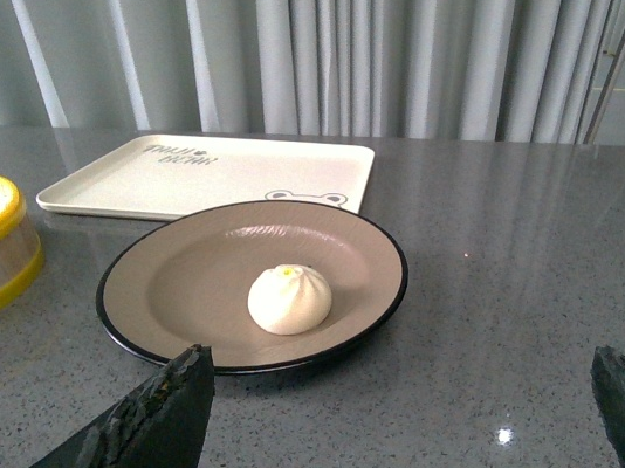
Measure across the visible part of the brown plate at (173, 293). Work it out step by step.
True span: about 21.3 cm
Edge pixels: (98, 302), (406, 272)
Span in pixels = sqrt((406 - 98)^2 + (302 - 272)^2) = 309 px
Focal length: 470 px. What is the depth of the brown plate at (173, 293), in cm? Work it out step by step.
Distance = focal length * true span / span in pixels = 470 * 21.3 / 309 = 32.4 cm
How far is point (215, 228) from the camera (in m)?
0.419
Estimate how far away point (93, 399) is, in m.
0.300
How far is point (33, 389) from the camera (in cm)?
30.6
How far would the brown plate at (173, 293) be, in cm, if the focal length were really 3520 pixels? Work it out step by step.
Distance = focal length * true span / span in pixels = 3520 * 21.3 / 309 = 242.6 cm
